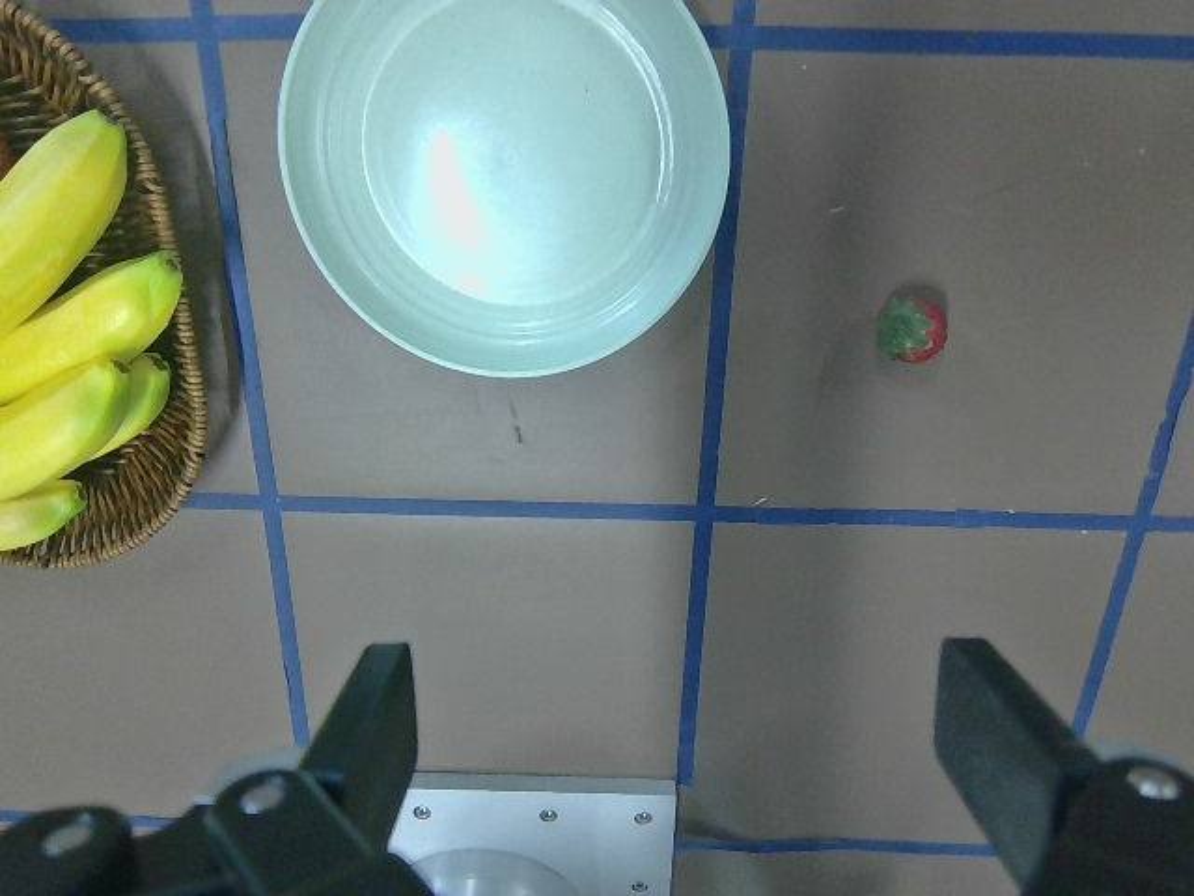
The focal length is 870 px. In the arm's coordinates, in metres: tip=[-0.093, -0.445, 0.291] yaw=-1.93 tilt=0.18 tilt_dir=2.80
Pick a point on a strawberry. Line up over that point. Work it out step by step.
Strawberry: pixel (915, 327)
Going straight down, the gripper lands at: (646, 315)
Gap right in the image ≈ 0.125 m
Gap up in the image ≈ -0.008 m
Image right, in the arm's axes = (cos(yaw), sin(yaw)) = (cos(-1.93), sin(-1.93)) = (-0.352, -0.936)
Image up, in the arm's axes = (-sin(yaw), cos(yaw)) = (0.936, -0.352)
Move = gap right × image right + gap up × image up = 0.125 × (-0.352, -0.936) + (-0.008) × (0.936, -0.352) = (-0.051, -0.114) m
Goal = tip + move = (-0.093, -0.445) + (-0.051, -0.114) = (-0.144, -0.559) m
Distance to move = √((-0.051)² + (-0.114)²) = 0.125 m
Lined up before the move (within 0.02 m)? 0.125 ≥ 0.02, so no
